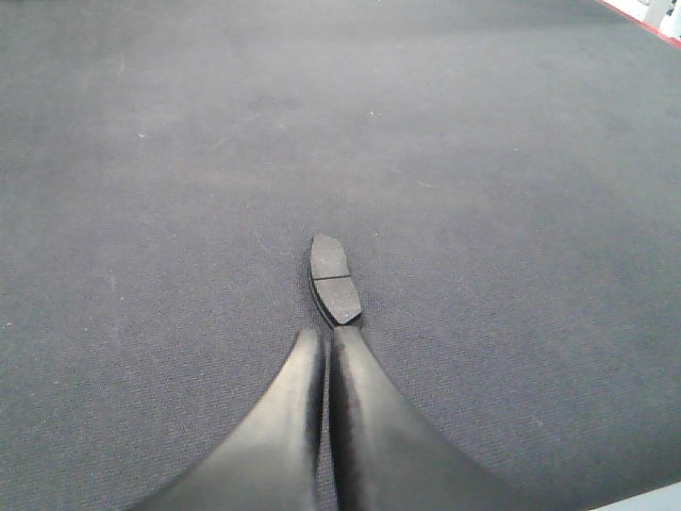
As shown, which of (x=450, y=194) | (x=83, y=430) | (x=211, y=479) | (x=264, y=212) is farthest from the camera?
(x=450, y=194)

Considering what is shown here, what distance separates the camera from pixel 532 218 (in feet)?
1.749

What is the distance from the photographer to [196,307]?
42.1 cm

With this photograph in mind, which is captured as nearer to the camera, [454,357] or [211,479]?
[211,479]

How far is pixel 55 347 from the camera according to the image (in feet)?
1.266

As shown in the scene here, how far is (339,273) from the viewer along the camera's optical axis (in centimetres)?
44.5

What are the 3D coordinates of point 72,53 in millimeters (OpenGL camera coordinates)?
(-350, 246, -724)

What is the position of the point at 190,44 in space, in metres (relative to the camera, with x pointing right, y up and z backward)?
(-0.202, 0.278, -0.776)

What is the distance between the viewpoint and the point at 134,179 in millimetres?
534

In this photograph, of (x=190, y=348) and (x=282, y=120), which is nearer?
(x=190, y=348)

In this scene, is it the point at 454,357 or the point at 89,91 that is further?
the point at 89,91

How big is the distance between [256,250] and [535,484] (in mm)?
279

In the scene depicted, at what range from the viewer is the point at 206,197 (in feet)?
1.708

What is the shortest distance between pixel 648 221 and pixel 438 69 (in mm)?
366

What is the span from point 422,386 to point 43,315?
0.292 m

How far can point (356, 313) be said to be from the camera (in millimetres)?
414

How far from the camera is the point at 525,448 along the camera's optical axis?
35.8cm

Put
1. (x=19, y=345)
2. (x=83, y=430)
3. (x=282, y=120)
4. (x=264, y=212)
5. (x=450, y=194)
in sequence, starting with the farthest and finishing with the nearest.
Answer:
1. (x=282, y=120)
2. (x=450, y=194)
3. (x=264, y=212)
4. (x=19, y=345)
5. (x=83, y=430)

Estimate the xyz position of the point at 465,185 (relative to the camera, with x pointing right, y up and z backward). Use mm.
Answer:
(147, 51, -565)

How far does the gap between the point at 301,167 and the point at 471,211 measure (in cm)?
18.5

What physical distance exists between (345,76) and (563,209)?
0.349m

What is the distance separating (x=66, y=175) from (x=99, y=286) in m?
0.163

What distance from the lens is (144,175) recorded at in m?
0.539
